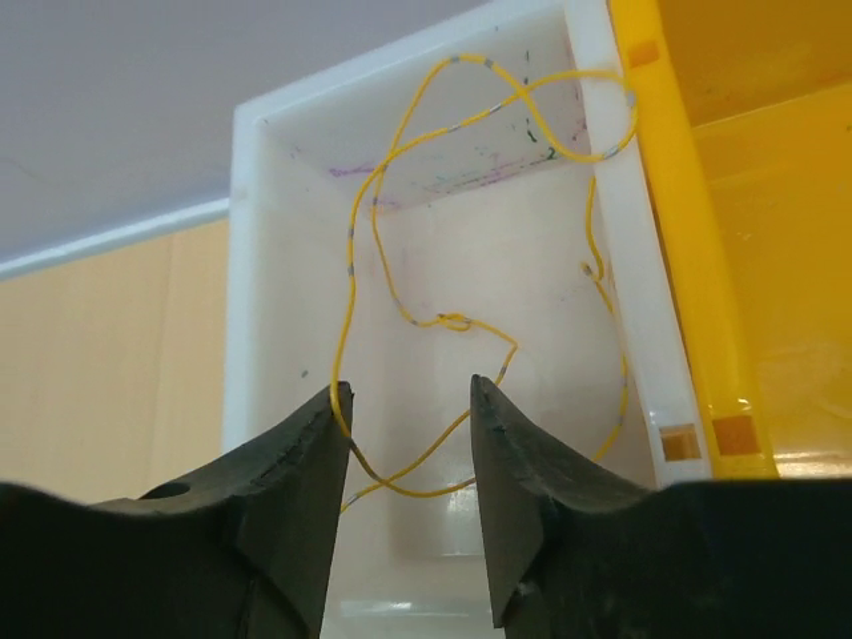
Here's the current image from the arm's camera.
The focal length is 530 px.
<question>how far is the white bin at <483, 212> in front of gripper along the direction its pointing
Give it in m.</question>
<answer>around 0.092 m</answer>
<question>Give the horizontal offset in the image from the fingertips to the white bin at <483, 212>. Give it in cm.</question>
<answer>2.8 cm right</answer>
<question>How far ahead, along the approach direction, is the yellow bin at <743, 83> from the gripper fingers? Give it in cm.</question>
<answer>around 8.8 cm</answer>
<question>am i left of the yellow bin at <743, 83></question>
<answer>yes</answer>
